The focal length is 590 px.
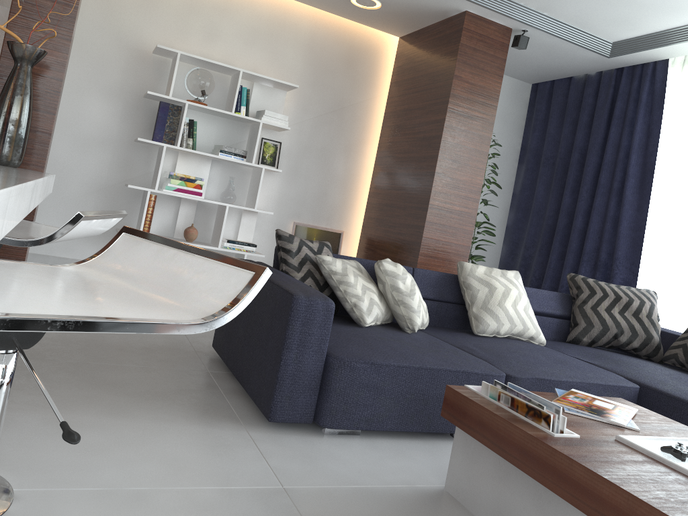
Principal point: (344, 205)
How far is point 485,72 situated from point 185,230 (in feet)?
8.78

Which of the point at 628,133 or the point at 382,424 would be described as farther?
the point at 628,133

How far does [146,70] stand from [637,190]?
406 centimetres

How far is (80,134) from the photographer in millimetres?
4549

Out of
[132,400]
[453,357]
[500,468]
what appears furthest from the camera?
[453,357]

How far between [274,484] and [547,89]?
514 cm

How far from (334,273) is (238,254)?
2352 mm

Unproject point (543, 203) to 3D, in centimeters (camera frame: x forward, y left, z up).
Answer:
(571, -192, 1)

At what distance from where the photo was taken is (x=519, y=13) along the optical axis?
4.38 meters

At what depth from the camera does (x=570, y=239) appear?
525cm

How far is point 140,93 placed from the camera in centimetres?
471

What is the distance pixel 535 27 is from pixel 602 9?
2.01ft

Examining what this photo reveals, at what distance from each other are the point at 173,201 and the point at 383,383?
3123mm

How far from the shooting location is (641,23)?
13.6 ft

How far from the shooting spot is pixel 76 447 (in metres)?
1.72

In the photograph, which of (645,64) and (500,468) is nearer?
(500,468)

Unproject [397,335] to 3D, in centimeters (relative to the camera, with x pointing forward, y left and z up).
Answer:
(272, -24, -60)

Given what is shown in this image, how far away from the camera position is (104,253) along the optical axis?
40.1 inches

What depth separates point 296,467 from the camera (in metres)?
1.87

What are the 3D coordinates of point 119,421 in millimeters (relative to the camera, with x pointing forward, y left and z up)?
(1959, 740, -715)

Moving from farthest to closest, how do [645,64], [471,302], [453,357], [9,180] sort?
[645,64]
[471,302]
[453,357]
[9,180]

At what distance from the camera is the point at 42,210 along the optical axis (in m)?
4.48

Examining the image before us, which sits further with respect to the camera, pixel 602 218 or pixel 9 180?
pixel 602 218
